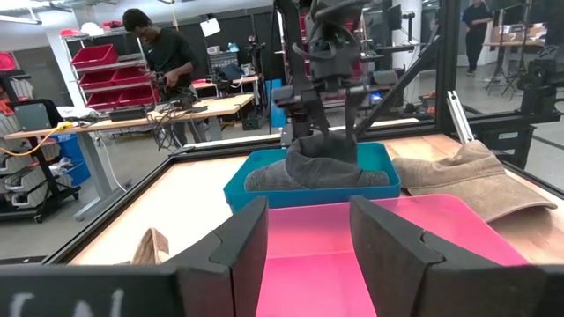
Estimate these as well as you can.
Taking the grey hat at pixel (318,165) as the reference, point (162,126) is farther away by 1.77 m.
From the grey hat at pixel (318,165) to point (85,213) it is 3.16 m.
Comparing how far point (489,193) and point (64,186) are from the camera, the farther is point (64,186).
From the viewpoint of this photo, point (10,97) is 2.51 m away.
